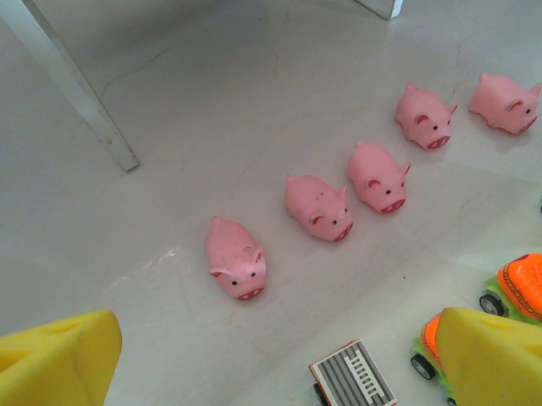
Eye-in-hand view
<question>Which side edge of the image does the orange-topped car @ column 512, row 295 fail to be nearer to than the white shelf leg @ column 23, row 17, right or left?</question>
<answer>Left</answer>
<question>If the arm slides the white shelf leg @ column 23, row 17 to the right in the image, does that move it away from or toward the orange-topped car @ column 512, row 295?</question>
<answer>Toward</answer>
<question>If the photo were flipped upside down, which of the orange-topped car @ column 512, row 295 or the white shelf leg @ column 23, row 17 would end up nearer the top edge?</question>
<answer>The orange-topped car</answer>
